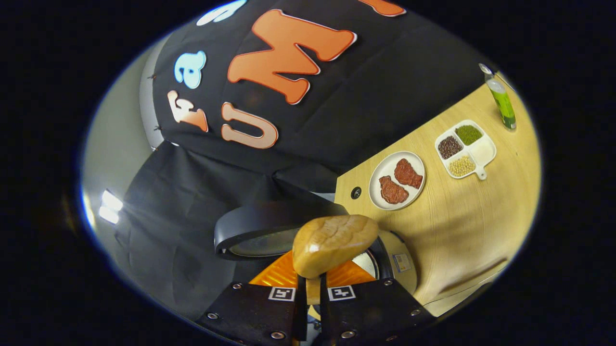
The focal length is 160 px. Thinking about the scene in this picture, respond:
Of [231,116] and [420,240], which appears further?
[231,116]

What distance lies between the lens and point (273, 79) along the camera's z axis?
15.34 inches

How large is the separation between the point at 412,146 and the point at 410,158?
0.073 m

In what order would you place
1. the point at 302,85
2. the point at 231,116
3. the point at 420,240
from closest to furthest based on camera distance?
1. the point at 420,240
2. the point at 302,85
3. the point at 231,116

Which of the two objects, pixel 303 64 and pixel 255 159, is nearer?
pixel 303 64

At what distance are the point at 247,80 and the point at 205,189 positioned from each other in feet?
2.911

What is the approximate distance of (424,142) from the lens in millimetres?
381

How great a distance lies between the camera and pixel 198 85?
41.5 cm

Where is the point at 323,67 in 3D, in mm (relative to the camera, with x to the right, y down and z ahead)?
(40, -359, 336)

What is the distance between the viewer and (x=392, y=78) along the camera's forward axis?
31.5 cm

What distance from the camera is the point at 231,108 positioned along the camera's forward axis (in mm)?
526

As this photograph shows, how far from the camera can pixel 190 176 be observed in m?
0.914

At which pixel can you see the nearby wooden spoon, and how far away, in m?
[334,245], 0.073 m

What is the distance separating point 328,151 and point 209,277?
1058mm

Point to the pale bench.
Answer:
(462,221)

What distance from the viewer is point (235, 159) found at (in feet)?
2.979

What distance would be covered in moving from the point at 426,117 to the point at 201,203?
4.325ft

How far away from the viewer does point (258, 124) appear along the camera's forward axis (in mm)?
599

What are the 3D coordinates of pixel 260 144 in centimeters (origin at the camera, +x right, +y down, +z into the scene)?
(-24.4, -17.9, 72.4)
